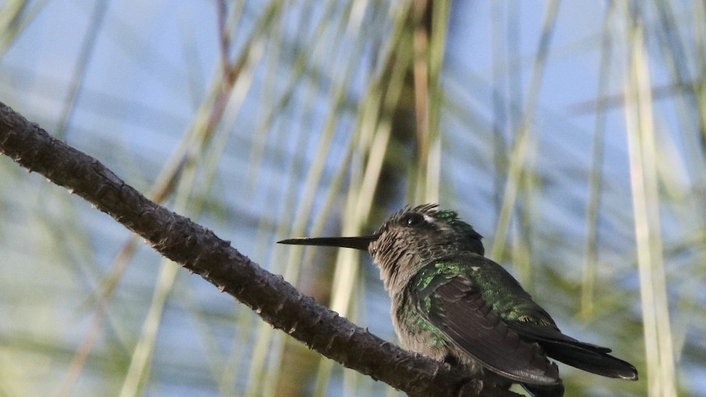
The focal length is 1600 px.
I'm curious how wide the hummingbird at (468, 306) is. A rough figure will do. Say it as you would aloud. One inch.
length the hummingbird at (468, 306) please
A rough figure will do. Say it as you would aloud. Three inches.
